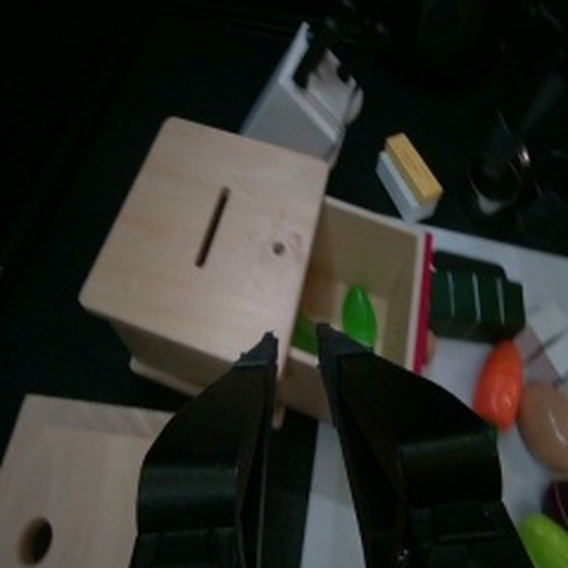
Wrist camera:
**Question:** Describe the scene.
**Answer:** A black two-fingered gripper reaches toward a light wooden box with a slot in its top and an open compartment holding bright green objects. Around it on a dark surface are a wooden board with a hole, a yellow and white block, and a white surface with several colourful food-like toys. The lighting is dim and the picture is a little blurry.

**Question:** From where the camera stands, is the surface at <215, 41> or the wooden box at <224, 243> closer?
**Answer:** The wooden box at <224, 243>.

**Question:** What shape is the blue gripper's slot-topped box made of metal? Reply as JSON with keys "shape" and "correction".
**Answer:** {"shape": "boxy, with a flat rectangular top", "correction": "The box is made of wood, not metal, and the gripper is black, not blue."}

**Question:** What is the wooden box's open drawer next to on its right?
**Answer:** The open drawer is next to a dark green block-like object.

